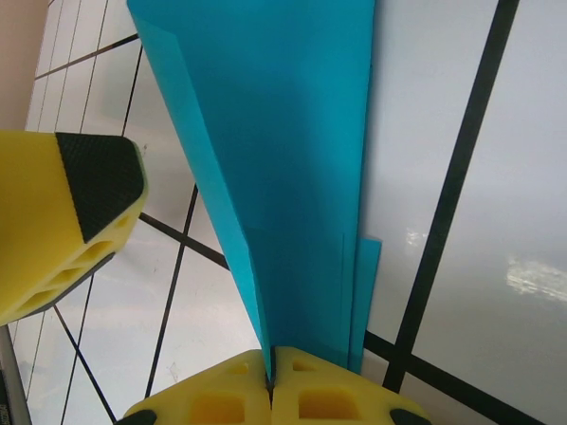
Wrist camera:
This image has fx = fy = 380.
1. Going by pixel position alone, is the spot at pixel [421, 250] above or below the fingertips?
above
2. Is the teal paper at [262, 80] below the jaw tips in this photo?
no
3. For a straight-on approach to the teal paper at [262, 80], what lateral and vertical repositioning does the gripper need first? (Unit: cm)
left by 0, then up by 6
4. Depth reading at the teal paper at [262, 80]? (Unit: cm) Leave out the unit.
11
